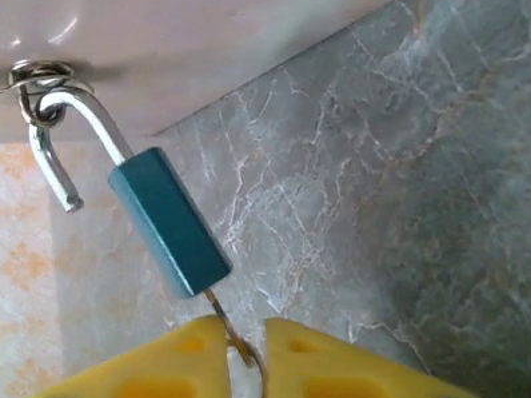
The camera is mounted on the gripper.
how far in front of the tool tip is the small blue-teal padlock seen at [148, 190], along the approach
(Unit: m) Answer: About 0.006m, forward only.
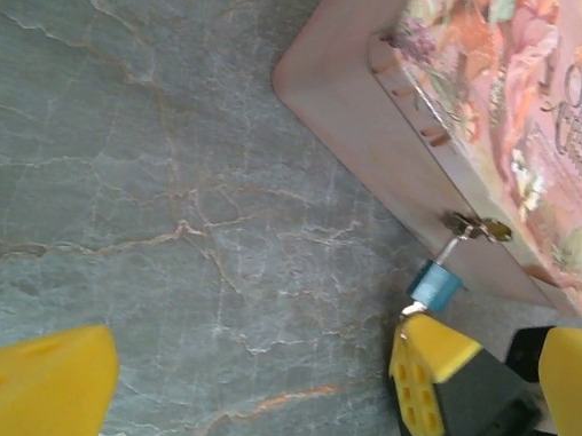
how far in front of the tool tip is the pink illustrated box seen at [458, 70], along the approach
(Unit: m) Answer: About 0.127m, forward only.
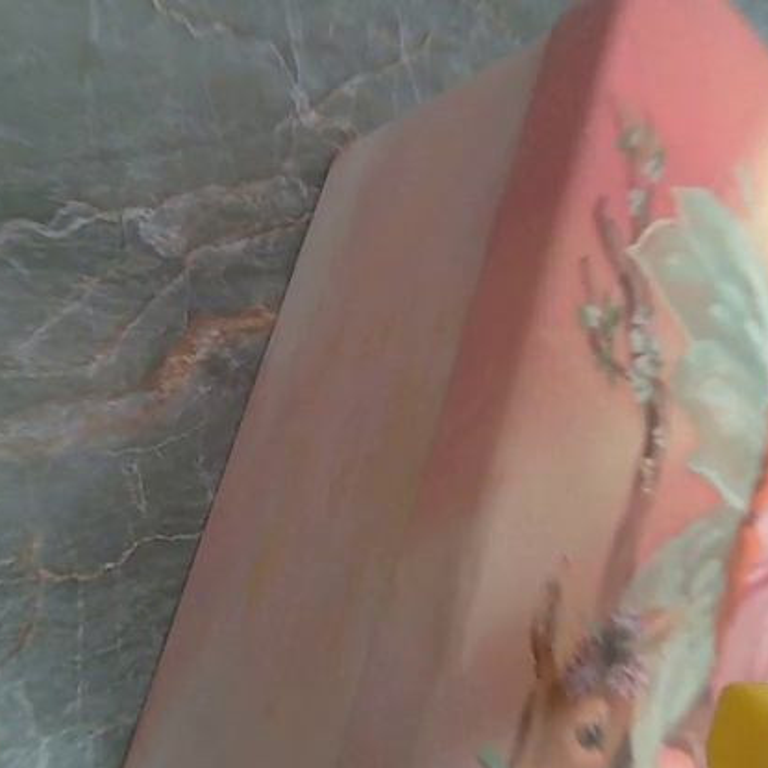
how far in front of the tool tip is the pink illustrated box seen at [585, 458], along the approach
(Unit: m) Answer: About 0.018m, forward only.
